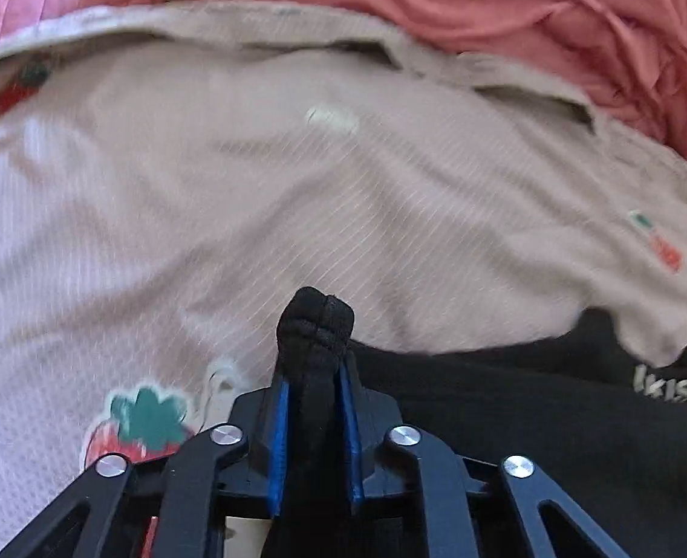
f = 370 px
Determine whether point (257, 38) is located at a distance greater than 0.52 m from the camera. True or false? False.
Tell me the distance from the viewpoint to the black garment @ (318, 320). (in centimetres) 11.8 cm.
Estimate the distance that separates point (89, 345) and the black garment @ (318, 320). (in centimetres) 9.7 cm.
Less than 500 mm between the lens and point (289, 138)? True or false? True.
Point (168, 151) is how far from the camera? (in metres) 0.186 m.
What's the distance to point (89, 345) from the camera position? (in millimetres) 126 mm.
